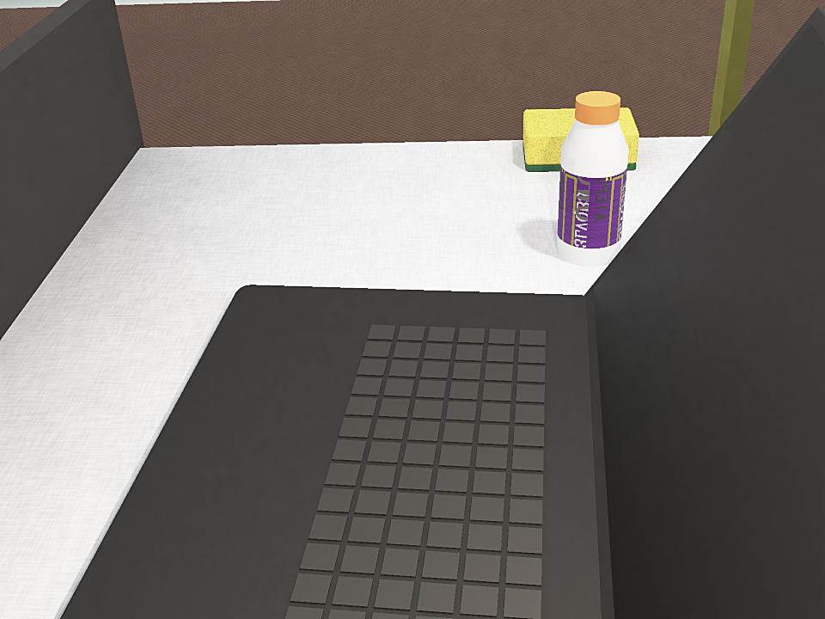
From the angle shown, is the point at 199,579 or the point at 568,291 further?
the point at 568,291

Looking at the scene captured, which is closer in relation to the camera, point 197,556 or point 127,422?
point 197,556

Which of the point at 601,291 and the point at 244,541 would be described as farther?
the point at 601,291

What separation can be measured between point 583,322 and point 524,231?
15.1cm

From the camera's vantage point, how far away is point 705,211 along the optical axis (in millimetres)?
523

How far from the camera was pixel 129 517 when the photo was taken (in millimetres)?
477

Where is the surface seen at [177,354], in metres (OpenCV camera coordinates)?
(-0.152, 0.029, 0.618)

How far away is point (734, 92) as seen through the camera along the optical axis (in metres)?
2.85

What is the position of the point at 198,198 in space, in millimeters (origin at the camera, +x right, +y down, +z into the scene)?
(-182, -95, 817)

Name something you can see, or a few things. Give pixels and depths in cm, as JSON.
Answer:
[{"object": "bottle", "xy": [592, 182], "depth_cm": 65.6}]

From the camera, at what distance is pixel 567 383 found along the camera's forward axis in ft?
1.82

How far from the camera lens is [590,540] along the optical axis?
0.45 meters

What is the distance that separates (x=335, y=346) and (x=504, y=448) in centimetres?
14.2

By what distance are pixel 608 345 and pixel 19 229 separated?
413mm

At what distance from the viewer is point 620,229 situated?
68.7 centimetres

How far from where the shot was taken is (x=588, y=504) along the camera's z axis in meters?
0.47

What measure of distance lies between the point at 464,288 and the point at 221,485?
0.814ft

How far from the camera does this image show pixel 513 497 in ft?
1.57
